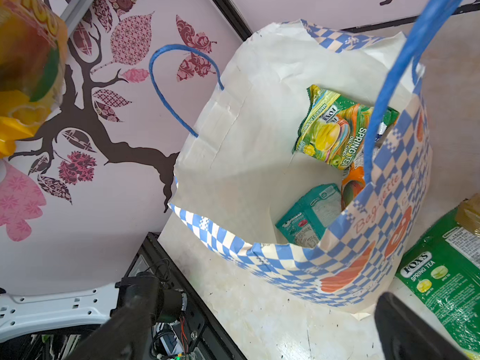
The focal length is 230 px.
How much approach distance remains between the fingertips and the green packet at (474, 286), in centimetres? Close to 12.0 cm.
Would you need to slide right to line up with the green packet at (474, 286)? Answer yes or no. Yes.
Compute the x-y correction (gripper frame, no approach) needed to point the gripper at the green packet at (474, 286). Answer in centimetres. It's 23.3 cm to the right and 12.9 cm down.
